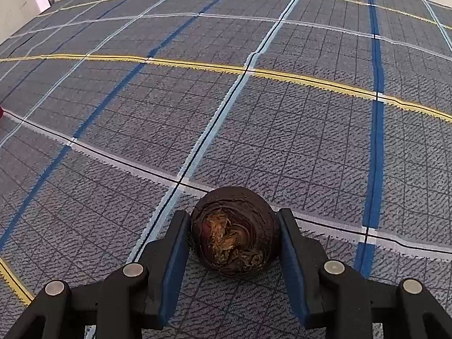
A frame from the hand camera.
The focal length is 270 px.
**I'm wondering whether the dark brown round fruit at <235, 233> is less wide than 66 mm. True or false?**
true

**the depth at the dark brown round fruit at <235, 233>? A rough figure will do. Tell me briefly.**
96 mm, roughly.

